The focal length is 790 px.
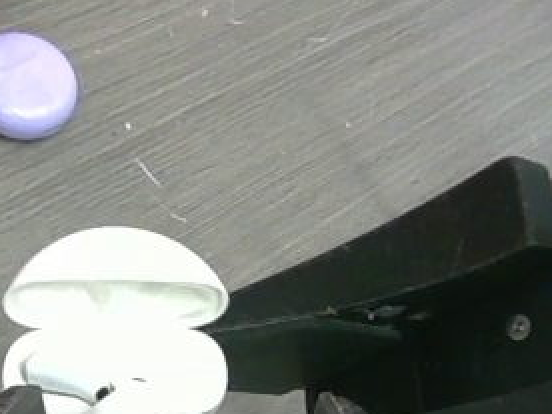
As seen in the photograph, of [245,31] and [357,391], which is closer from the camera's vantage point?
[357,391]

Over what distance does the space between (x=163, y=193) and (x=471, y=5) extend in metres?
0.261

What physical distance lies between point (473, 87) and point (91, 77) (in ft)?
0.769

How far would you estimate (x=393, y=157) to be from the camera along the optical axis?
44.2 centimetres

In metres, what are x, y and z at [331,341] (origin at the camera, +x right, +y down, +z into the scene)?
(0.013, 0.032, 0.187)

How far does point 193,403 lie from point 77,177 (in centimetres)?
21.2

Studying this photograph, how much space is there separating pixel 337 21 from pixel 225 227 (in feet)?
0.515

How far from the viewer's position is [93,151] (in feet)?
1.187

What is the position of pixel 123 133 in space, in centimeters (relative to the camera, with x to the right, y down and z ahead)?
(-7.3, -3.5, 37.3)

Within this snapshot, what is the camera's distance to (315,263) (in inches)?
7.14

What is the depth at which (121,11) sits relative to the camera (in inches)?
15.89

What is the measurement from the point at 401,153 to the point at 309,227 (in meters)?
0.081

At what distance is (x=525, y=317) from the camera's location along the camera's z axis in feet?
0.545

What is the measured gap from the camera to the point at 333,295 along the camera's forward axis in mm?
176

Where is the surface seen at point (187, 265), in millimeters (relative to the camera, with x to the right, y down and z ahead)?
(-19, 12, 165)

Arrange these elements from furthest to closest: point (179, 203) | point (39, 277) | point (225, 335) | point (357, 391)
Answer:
point (179, 203) → point (357, 391) → point (225, 335) → point (39, 277)

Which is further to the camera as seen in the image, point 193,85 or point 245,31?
point 245,31

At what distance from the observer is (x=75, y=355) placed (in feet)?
0.506

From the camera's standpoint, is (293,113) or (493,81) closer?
(293,113)

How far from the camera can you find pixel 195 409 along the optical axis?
0.530 feet

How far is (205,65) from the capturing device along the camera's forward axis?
1.354 ft

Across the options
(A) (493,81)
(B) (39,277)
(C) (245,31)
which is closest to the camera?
(B) (39,277)

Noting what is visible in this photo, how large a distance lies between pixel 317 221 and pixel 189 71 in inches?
3.92
